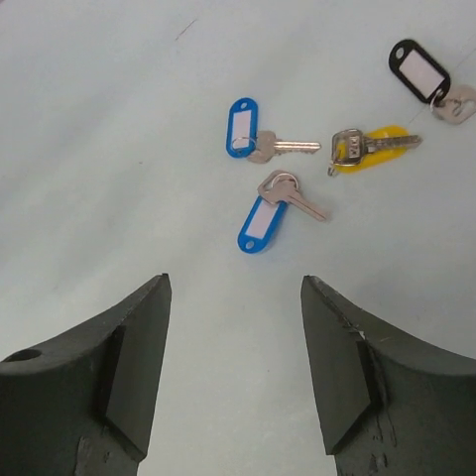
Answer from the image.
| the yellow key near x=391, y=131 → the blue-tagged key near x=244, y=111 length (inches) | 4.1 |
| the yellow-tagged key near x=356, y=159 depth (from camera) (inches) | 9.7 |
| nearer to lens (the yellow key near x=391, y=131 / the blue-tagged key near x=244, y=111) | yellow key |
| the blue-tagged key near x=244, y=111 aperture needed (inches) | 0.9 |
